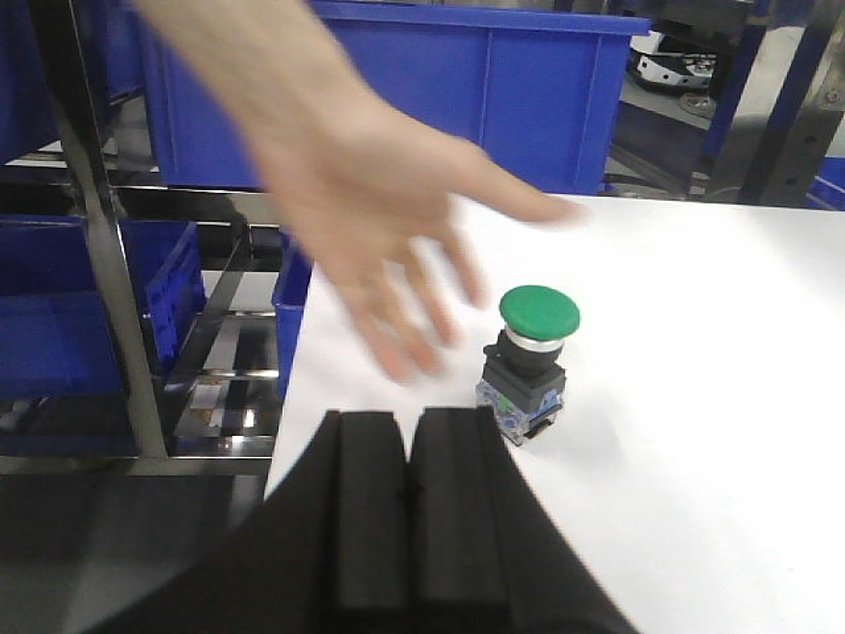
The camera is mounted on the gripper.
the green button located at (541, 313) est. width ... 1.4 inches
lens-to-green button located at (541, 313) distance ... 11.8 inches
